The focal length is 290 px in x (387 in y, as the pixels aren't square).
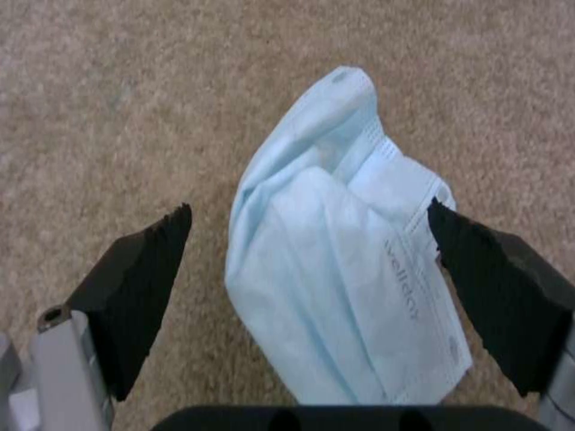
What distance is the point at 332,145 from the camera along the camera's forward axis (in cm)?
13.2

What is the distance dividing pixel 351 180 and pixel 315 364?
0.063 meters

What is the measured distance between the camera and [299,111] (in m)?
0.132

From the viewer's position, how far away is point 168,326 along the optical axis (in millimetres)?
129

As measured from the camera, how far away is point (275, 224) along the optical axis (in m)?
0.107

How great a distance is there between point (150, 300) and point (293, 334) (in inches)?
1.85

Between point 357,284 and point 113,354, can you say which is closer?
point 113,354

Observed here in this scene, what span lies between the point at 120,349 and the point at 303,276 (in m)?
0.057

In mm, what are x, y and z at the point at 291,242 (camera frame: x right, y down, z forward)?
(2, 8, 105)

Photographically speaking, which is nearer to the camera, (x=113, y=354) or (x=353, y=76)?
(x=113, y=354)

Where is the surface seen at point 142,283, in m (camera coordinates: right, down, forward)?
(-0.044, 0.016, 0.088)

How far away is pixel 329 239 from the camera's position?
0.358ft

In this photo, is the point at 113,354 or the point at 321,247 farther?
the point at 321,247

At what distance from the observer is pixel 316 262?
0.345 feet

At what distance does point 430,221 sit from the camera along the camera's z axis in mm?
122

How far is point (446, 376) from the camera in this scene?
0.105m

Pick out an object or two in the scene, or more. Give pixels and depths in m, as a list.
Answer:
- pale blue mask (335, 269): 0.106 m
